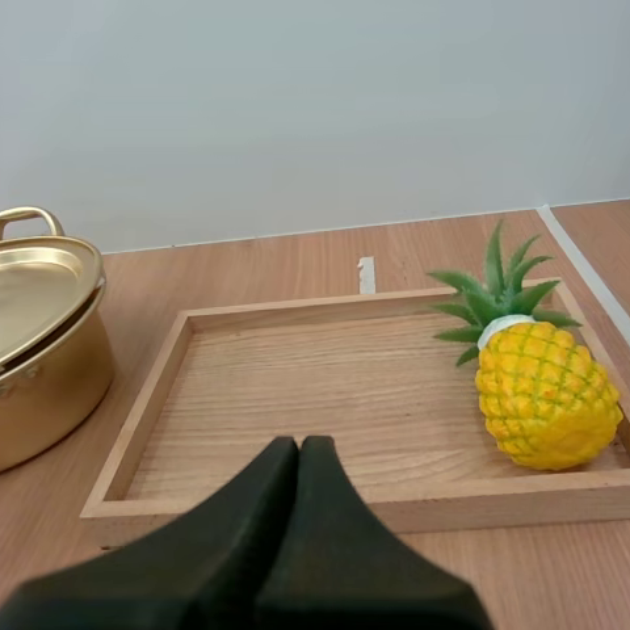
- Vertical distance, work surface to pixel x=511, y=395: 57 mm
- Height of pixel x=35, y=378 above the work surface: 53 mm
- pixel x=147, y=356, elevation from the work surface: 0 mm
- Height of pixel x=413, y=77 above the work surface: 126 mm
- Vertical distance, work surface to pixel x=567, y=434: 46 mm
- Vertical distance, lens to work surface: 214 mm
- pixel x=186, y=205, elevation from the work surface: 40 mm
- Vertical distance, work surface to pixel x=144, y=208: 42 mm
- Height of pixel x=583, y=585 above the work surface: 0 mm
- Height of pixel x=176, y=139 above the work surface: 100 mm
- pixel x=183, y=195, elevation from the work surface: 50 mm
